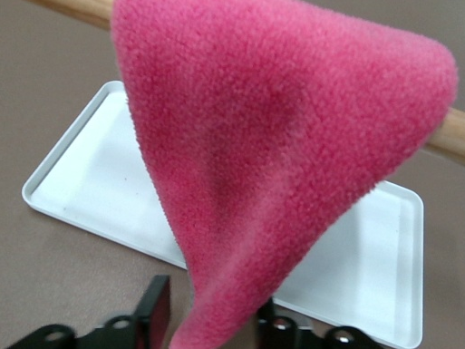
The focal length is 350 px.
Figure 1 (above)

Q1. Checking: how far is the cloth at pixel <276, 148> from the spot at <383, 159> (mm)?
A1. 30 millimeters

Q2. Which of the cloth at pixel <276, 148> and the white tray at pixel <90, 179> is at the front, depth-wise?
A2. The cloth

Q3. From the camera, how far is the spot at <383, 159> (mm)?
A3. 96 millimeters

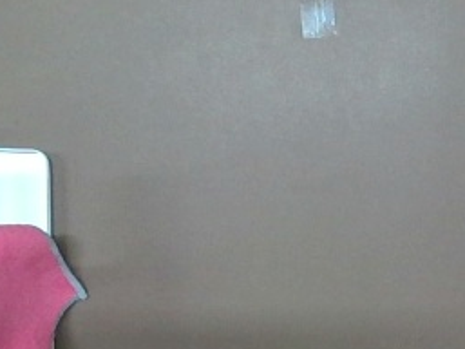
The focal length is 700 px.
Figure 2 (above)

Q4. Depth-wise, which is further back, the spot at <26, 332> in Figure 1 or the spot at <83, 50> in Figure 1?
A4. The spot at <83, 50> in Figure 1

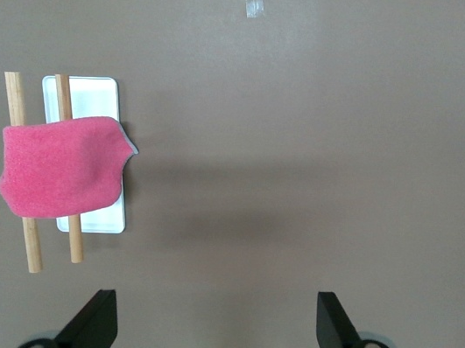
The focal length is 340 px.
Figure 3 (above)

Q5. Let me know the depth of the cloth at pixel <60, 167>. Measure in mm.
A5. 398 millimeters

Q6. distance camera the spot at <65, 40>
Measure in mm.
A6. 479 millimeters

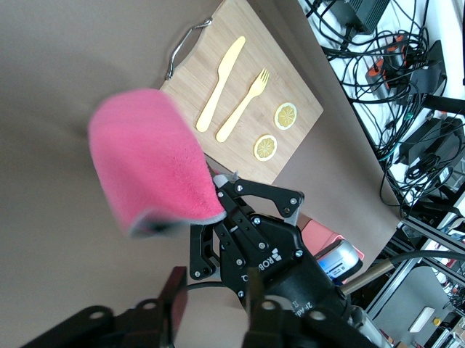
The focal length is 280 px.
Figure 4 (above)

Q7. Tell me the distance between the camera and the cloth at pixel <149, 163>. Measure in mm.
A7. 237 millimeters

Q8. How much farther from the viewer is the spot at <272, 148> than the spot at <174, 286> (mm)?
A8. 495 millimeters

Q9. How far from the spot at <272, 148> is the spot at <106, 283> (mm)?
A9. 441 millimeters

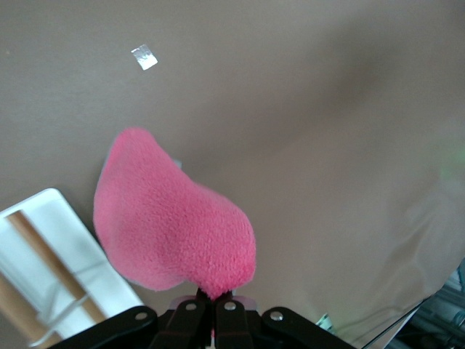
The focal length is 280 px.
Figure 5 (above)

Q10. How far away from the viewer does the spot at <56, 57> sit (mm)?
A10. 364 millimeters

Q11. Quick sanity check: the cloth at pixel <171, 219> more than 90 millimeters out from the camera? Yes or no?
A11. Yes

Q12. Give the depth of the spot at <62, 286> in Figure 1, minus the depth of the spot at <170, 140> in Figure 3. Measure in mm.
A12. -326 millimeters

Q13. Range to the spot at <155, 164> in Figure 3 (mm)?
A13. 520 millimeters

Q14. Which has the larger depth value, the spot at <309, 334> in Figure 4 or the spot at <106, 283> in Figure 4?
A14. The spot at <106, 283> in Figure 4

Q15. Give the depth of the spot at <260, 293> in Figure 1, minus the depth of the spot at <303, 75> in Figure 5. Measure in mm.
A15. -421 millimeters

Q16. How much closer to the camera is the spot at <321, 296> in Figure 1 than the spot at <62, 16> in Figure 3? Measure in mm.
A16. 267 millimeters

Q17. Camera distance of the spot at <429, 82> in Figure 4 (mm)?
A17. 824 millimeters

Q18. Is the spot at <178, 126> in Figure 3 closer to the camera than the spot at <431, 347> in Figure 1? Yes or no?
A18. No

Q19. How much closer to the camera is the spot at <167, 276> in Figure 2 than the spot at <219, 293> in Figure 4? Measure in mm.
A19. 225 millimeters

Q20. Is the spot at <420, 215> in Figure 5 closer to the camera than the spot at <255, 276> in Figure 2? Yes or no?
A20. No

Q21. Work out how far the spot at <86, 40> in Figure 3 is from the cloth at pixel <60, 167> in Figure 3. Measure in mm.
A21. 199 millimeters

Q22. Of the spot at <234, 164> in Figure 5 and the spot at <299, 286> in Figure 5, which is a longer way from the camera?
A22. The spot at <299, 286> in Figure 5

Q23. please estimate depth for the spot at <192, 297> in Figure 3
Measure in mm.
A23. 575 millimeters

